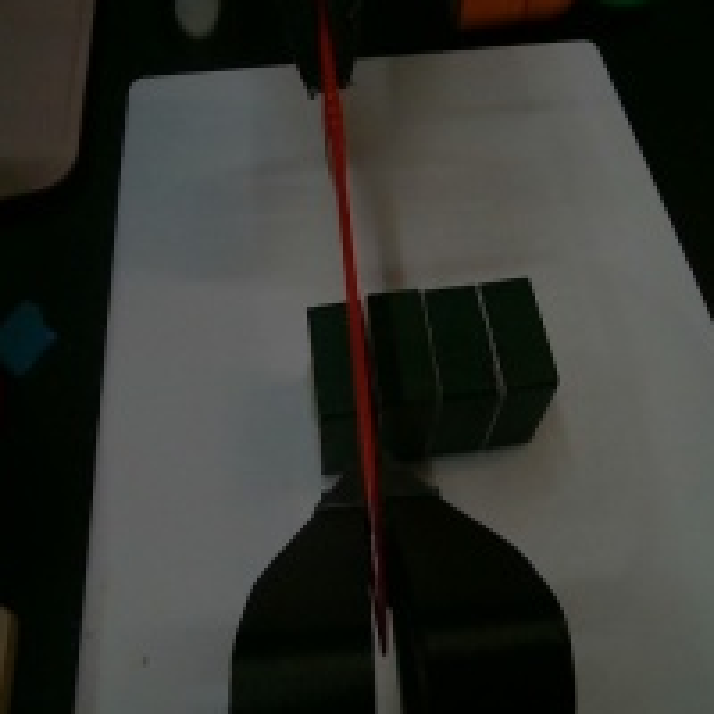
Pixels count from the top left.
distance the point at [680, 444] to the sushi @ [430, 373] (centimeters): 11.5
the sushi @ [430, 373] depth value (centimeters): 19.0
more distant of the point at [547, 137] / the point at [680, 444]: point at [547, 137]
